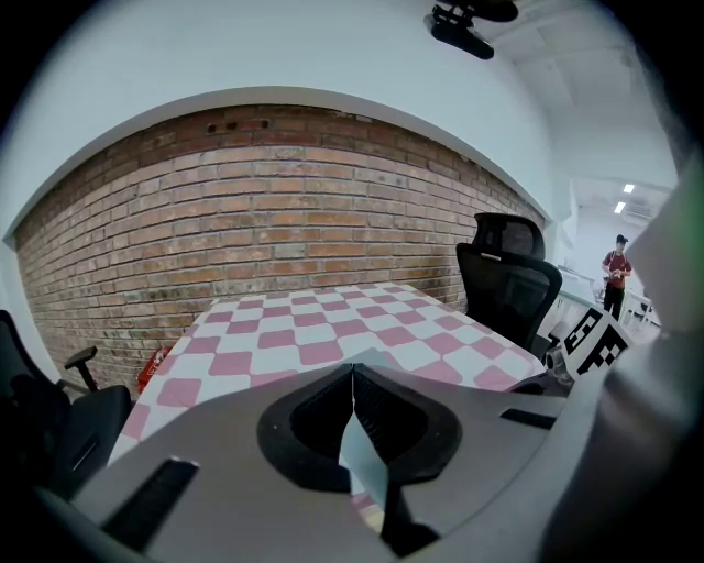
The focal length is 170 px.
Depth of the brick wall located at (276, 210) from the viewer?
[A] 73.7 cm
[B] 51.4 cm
B

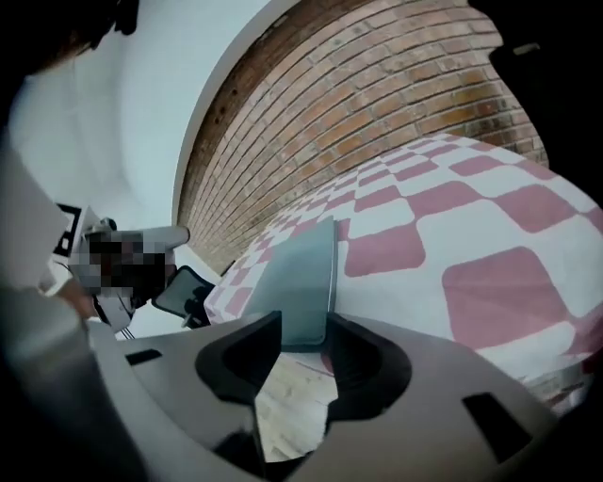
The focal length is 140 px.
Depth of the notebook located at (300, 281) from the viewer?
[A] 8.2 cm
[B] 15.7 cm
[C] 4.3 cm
B

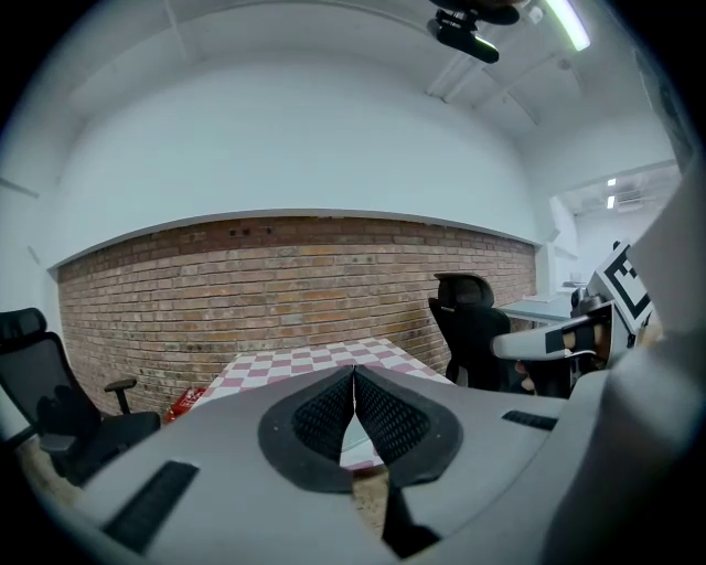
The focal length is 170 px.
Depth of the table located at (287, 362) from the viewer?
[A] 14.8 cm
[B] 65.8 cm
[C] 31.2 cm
B

